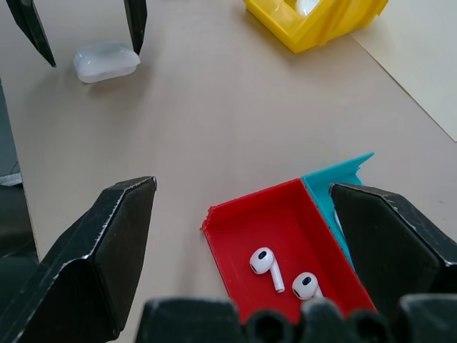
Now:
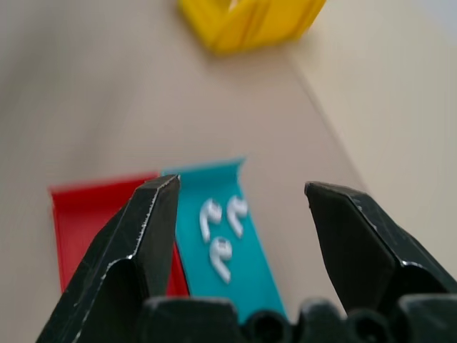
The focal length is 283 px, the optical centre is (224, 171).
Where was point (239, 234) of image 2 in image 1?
hidden
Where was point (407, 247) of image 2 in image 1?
on the gripper
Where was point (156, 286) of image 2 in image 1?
on the gripper
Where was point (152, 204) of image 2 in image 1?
on the gripper
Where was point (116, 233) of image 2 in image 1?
on the gripper
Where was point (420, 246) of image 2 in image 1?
on the gripper
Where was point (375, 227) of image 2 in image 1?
on the gripper
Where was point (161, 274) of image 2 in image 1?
on the gripper
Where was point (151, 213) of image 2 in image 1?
on the gripper
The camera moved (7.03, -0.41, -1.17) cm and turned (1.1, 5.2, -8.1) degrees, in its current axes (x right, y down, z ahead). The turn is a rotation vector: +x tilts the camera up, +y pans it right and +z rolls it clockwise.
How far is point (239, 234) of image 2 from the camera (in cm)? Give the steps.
Match in image 1: hidden, so can't triangulate
Depth by eye: about 22.7 cm
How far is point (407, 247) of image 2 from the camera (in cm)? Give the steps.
Match in image 1: it moves with the camera, so can't triangulate
Depth by eye: about 6.1 cm
